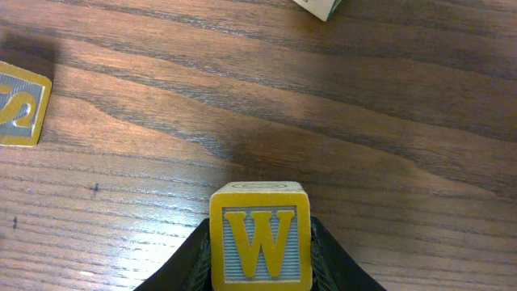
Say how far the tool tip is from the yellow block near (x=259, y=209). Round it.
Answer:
1 inch
